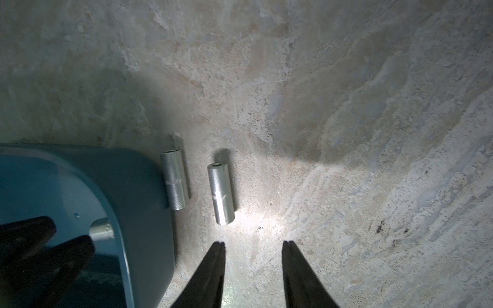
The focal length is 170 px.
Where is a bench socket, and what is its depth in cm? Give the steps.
Location: (175, 182)
Opposite edges: (170, 150), (180, 209)
Span in the image = √((180 − 170)² + (209 − 150)²) = 60 px
Actual span ≈ 4.7 cm
Distance from the camera = focal length × actual span ÷ span in the image = 170 × 4.7 ÷ 60 = 13.3 cm
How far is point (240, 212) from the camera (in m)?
0.155
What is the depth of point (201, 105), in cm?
14.1
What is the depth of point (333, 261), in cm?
15.2
